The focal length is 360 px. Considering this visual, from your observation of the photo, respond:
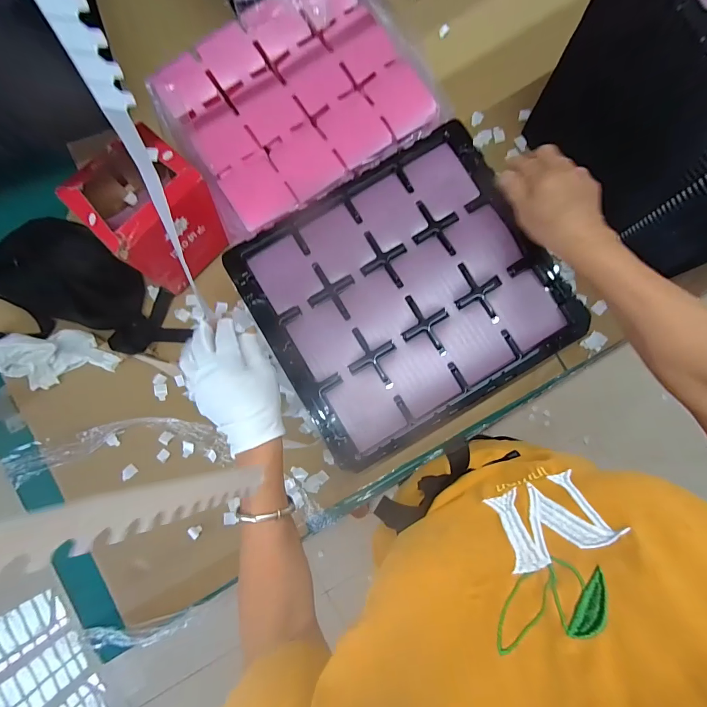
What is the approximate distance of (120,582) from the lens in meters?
0.567

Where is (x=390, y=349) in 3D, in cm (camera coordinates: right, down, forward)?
(5.1, -0.4, 46.4)

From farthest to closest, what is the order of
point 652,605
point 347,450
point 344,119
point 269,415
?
point 344,119 → point 347,450 → point 269,415 → point 652,605

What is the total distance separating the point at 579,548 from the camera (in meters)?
0.195

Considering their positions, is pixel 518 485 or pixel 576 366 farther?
pixel 576 366

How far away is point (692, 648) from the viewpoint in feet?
0.441

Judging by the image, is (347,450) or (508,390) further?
(508,390)

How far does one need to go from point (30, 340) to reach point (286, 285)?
448mm

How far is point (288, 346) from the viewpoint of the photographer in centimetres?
47.4

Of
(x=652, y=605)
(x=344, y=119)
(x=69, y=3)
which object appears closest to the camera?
(x=652, y=605)

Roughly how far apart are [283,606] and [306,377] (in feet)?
0.818

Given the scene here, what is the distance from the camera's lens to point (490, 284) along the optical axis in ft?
1.515

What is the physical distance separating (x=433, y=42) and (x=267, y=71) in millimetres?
299

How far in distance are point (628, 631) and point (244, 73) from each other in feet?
2.286

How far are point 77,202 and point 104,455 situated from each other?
380 mm

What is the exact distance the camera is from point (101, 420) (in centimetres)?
63.0

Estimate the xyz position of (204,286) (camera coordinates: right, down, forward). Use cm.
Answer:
(-24.9, -11.1, 63.3)

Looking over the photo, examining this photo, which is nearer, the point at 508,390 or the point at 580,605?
the point at 580,605

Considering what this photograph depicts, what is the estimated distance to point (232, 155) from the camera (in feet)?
1.701

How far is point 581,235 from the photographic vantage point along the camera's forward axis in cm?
35.8

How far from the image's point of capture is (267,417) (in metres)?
0.372

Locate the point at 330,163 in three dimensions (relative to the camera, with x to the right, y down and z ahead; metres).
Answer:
(-0.029, -0.256, 0.507)

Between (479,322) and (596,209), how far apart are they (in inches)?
6.66
